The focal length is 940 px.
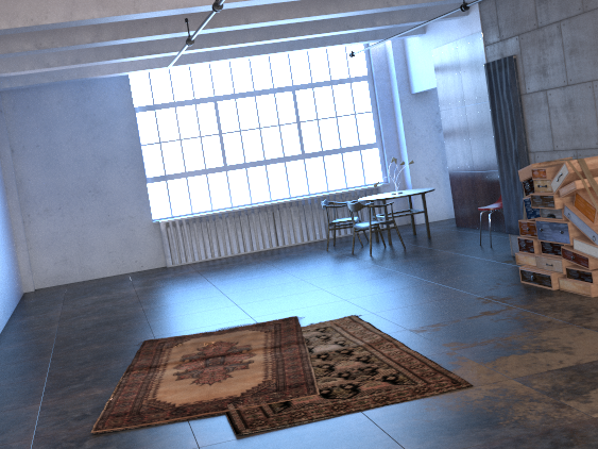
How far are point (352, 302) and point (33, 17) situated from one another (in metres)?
4.58

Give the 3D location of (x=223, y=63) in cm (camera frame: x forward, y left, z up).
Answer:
(1773, 142, 303)

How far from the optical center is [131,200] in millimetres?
17363

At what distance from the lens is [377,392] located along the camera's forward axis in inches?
263

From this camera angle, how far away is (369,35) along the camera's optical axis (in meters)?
16.5

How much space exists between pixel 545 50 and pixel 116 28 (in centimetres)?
522

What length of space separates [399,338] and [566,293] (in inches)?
78.0

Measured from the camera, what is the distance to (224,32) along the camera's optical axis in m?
14.0

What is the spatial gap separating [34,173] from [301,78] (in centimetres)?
527

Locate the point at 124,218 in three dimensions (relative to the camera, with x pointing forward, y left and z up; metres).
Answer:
(17.36, 3.21, 0.11)

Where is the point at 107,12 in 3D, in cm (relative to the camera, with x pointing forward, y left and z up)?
(995, 202, 224)

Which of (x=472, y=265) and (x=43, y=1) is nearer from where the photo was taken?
(x=43, y=1)

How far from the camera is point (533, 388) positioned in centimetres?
621

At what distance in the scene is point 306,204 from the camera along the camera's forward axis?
17.8m

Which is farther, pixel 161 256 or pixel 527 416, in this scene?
pixel 161 256

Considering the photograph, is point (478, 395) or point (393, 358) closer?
point (478, 395)

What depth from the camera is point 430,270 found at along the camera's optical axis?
12032 millimetres

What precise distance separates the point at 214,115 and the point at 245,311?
7.36 meters

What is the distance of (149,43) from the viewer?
1380cm

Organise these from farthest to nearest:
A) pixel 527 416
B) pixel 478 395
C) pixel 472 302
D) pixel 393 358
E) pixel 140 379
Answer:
pixel 472 302, pixel 140 379, pixel 393 358, pixel 478 395, pixel 527 416

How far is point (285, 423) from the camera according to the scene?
625 centimetres

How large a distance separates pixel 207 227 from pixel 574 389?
1200 cm

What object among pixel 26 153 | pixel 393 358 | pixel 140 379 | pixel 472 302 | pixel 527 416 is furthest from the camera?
pixel 26 153
